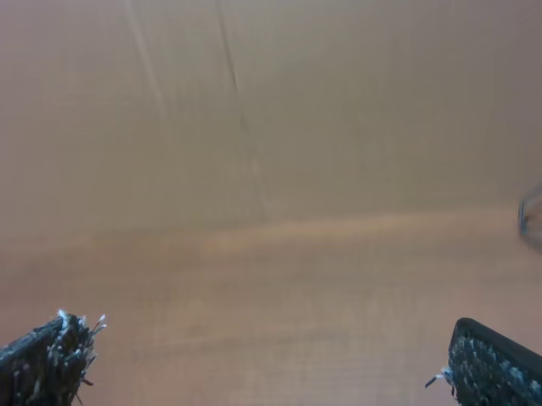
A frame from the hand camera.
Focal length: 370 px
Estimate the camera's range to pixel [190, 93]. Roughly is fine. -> Approximately 0.59 meters
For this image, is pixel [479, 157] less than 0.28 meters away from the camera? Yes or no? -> No
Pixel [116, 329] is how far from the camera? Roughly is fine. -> Approximately 0.48 meters
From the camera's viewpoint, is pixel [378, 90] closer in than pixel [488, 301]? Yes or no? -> No
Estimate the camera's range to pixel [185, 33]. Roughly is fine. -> Approximately 0.55 meters
